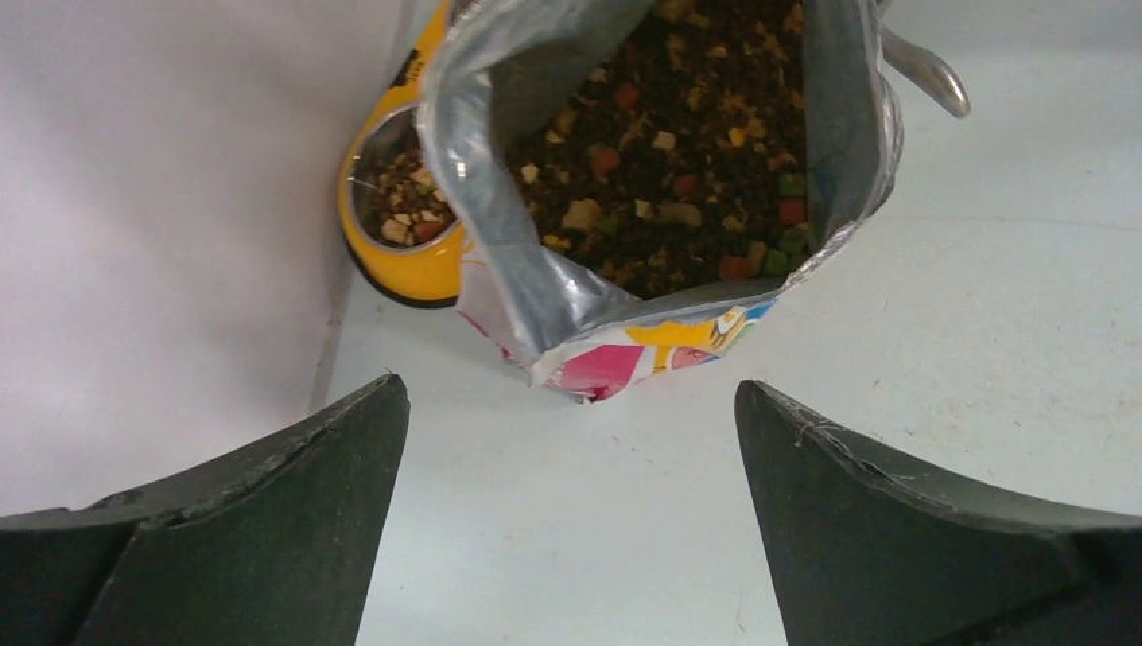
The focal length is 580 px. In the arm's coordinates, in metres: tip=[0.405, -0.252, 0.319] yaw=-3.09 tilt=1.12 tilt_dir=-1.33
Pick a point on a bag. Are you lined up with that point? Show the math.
Bag: at (525, 312)
Spot straight below the gripper: (716, 425)
Gap right in the image ≈ -0.035 m
Gap up in the image ≈ 0.035 m
Image right, in the arm's axes = (cos(yaw), sin(yaw)) = (cos(-3.09), sin(-3.09)) = (-0.999, -0.052)
Image up, in the arm's axes = (-sin(yaw), cos(yaw)) = (0.052, -0.999)
Move = gap right × image right + gap up × image up = -0.035 × (-0.999, -0.052) + 0.035 × (0.052, -0.999) = (0.037, -0.033) m
Target = tip + move = (0.405, -0.252) + (0.037, -0.033) = (0.442, -0.285) m
Distance to move = √(0.037² + (-0.033)²) = 0.050 m
Lined up (within 0.02 m)? 0.050 ≥ 0.02, so no
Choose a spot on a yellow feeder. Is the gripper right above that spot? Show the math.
Yellow feeder: at (414, 275)
Spot straight below the gripper: (716, 425)
Gap right in the image ≈ -0.247 m
Gap up in the image ≈ 0.131 m
Image right, in the arm's axes = (cos(yaw), sin(yaw)) = (cos(-3.09), sin(-3.09)) = (-0.999, -0.052)
Image up, in the arm's axes = (-sin(yaw), cos(yaw)) = (0.052, -0.999)
Move = gap right × image right + gap up × image up = -0.247 × (-0.999, -0.052) + 0.131 × (0.052, -0.999) = (0.254, -0.118) m
Target = tip + move = (0.405, -0.252) + (0.254, -0.118) = (0.659, -0.370) m
Distance to move = √(0.254² + (-0.118)²) = 0.280 m
Lined up (within 0.02 m)? 0.280 ≥ 0.02, so no
